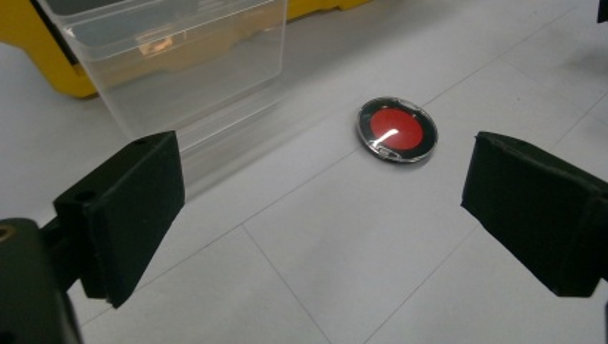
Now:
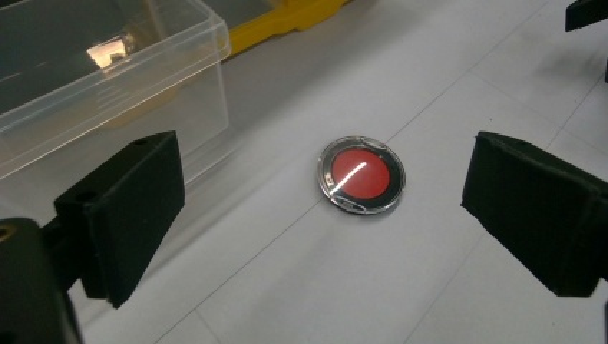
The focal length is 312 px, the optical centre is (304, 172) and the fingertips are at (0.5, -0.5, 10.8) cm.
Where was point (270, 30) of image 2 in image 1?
[317, 4]
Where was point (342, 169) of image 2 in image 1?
[379, 123]
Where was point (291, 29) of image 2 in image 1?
[335, 6]
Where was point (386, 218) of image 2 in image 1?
[419, 169]
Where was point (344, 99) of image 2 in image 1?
[382, 68]
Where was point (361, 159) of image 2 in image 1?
[397, 116]
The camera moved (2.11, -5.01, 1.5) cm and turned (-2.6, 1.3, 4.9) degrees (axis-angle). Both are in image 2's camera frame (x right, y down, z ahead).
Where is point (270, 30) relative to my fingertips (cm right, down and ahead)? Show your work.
In image 1: (317, 4)
Lens distortion: small
With the camera's turn undone = (317, 4) rotated by (2.6, -1.3, -4.9) degrees = (295, -15)
Shift in y = -15 − 30 = -45 px
Pixels from centre = -15 − 172 = -187 px
Depth = (focal length × move down − pixels from centre × move ahead) ÷ shift = (312 × (-5.01) − (-187) × 1.5) ÷ (-45) = (-1563.12 − (-280.5)) ÷ (-45) = -1282.62 ÷ (-45) = 28.5 cm
Right of the camera = (x − centre x) × depth ÷ focal length = (270 − 304) × 28.5 ÷ 312 = -3.1 cm
Down from the camera = (y − centre y) × depth ÷ focal length = (30 − 172) × 28.5 ÷ 312 = -13.0 cm
Offset = (right, down, depth) − fingertips = (-3.1, -13.0, 28.5) − (0.5, -0.5, 10.8) = (-3.6, -12.5, 17.7) cm
Between the fingers? no
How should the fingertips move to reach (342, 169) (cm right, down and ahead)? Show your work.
In image 1: (379, 123)
Lens distortion: small
With the camera's turn undone = (379, 123) rotated by (2.6, -1.3, -4.9) degrees = (367, 103)
Shift in y = 103 − 169 = -66 px
Pixels from centre = 103 − 172 = -69 px
Depth = (focal length × move down − pixels from centre × move ahead) ÷ shift = (312 × (-5.01) − (-69) × 1.5) ÷ (-66) = (-1563.12 − (-103.5)) ÷ (-66) = -1459.62 ÷ (-66) = 22.1 cm
Right of the camera = (x − centre x) × depth ÷ focal length = (342 − 304) × 22.1 ÷ 312 = 2.7 cm
Down from the camera = (y − centre y) × depth ÷ focal length = (169 − 172) × 22.1 ÷ 312 = -0.2 cm
Offset = (right, down, depth) − fingertips = (2.7, -0.2, 22.1) − (0.5, -0.5, 10.8) = (2.2, 0.3, 11.3) cm
Between the fingers? no
